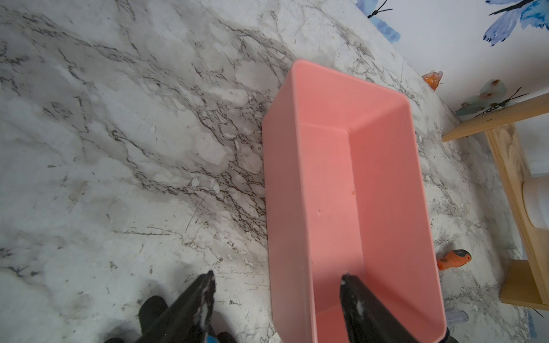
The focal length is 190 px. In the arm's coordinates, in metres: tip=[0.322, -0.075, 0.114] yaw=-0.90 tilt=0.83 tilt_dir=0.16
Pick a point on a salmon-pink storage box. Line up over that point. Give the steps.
Salmon-pink storage box: pixel (347, 220)
Going straight down, the gripper lands at: (226, 254)
Error right in the picture ≈ 0.156 m
Error up in the picture ≈ 0.031 m
Picture right, in the arm's axes = (cos(yaw), sin(yaw)) = (cos(-0.90), sin(-0.90)) = (0.622, -0.783)
Picture up, in the arm's axes = (-sin(yaw), cos(yaw)) = (0.783, 0.622)
Move = error right · picture right + error up · picture up = 0.156 · (0.622, -0.783) + 0.031 · (0.783, 0.622) = (0.121, -0.103) m
New position = tip + move = (0.322, -0.075) + (0.121, -0.103) = (0.443, -0.178) m
Length of the move = √(0.121² + (-0.103)²) = 0.159 m
Lined up already (within 0.02 m)? 0.159 ≥ 0.02, so no
